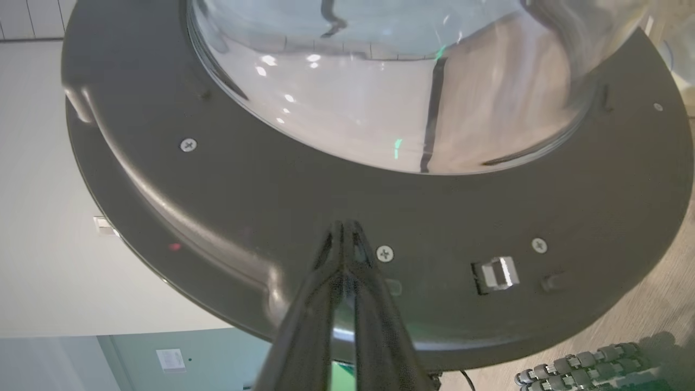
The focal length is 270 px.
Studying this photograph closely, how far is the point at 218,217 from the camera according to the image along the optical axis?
0.10 metres

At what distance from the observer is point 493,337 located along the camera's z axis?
90 millimetres

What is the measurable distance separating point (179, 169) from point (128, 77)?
0.196 ft

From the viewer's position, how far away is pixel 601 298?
0.10 m

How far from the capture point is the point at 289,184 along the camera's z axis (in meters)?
0.11

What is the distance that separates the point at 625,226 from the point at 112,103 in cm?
23.9

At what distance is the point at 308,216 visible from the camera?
10.3 centimetres

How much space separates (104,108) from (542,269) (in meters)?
0.20

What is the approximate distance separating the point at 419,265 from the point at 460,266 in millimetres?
16

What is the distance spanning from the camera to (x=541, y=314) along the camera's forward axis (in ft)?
0.31

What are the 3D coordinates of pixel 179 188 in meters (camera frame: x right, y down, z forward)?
(-0.065, -0.003, 0.103)

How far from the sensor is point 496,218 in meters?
0.11

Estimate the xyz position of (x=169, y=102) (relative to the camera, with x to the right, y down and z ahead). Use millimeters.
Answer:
(-80, -42, 119)

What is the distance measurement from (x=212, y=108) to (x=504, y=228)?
0.14 metres

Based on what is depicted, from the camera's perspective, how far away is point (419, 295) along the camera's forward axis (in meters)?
0.09

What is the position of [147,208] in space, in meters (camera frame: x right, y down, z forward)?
(-0.079, 0.005, 0.105)

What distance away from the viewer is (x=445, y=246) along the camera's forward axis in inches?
4.00

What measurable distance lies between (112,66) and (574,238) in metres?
0.23
